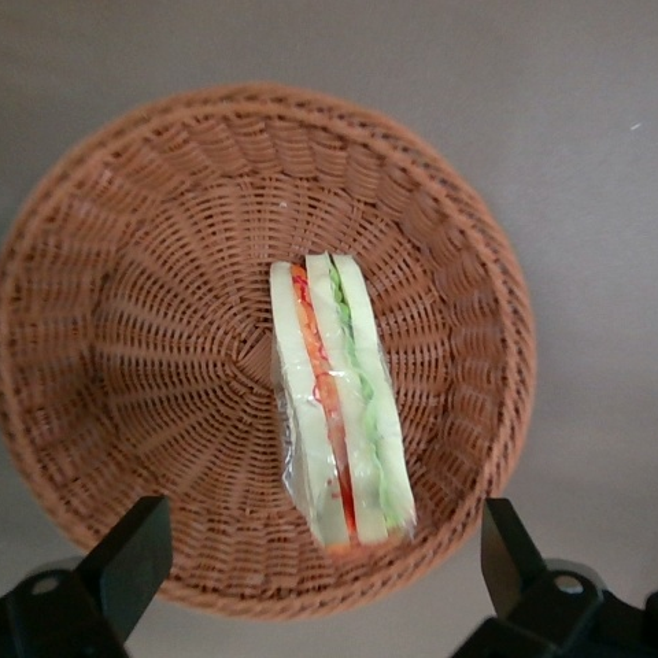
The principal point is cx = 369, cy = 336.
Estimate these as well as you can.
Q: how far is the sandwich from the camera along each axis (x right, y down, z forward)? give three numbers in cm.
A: [-1.4, 3.0, 24.2]
